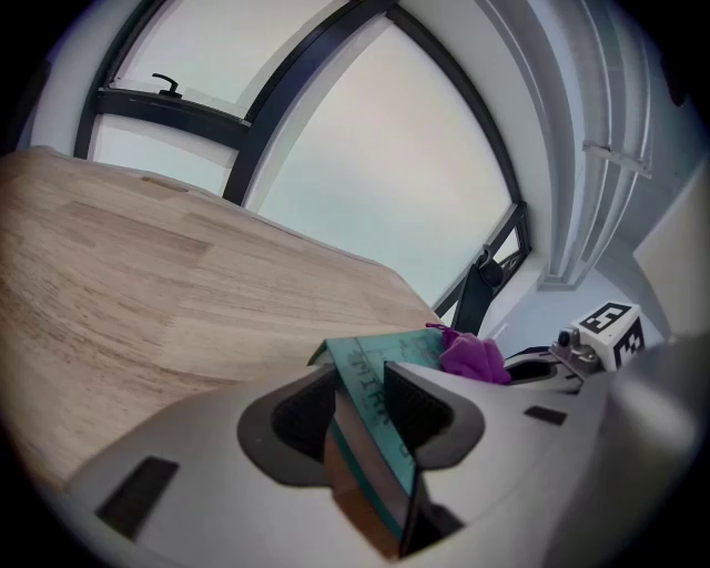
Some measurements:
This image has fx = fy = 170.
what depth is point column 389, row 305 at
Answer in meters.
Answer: 0.316
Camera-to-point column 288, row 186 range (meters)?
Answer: 0.606
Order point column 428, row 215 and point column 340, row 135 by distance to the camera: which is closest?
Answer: point column 340, row 135
